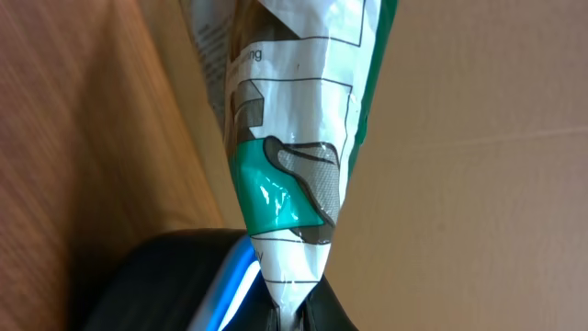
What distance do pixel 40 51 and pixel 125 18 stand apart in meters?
0.07

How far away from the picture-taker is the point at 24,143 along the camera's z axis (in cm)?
13.2

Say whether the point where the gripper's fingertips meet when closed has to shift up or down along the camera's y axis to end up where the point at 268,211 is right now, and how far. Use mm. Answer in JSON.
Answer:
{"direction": "up", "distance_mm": 24}

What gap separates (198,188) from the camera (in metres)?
0.27

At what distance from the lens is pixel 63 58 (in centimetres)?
15.5

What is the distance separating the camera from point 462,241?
0.849 ft

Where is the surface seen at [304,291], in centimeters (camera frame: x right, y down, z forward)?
(0.3, 2.9, 6.8)

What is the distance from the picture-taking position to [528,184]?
0.741ft

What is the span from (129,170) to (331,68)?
0.17 m

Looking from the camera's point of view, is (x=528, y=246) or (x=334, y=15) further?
(x=528, y=246)

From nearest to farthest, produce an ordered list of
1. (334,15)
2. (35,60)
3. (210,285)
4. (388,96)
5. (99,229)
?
(334,15), (210,285), (35,60), (99,229), (388,96)

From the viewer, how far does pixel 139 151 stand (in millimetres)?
199

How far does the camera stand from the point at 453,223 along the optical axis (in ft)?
0.83

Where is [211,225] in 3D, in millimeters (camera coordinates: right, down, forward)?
(-74, 57, 277)

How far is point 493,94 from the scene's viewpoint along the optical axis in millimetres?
202

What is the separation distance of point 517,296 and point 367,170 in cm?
19.1

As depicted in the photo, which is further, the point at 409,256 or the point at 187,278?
the point at 409,256

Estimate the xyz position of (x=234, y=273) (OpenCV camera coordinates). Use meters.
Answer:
(-0.022, 0.043, 0.119)

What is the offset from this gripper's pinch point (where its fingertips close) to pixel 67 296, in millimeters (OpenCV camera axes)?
(-106, 28, 46)

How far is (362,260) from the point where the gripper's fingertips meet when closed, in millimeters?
213

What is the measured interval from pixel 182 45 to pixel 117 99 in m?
0.07

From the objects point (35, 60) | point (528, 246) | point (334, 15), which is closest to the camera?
point (334, 15)

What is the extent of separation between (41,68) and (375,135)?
207mm

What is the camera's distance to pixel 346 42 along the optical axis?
0.224 feet

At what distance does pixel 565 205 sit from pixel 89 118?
0.34m

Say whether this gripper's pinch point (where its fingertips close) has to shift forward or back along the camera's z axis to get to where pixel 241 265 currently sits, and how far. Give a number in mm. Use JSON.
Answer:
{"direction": "forward", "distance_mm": 26}

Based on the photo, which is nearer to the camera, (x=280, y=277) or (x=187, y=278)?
(x=280, y=277)
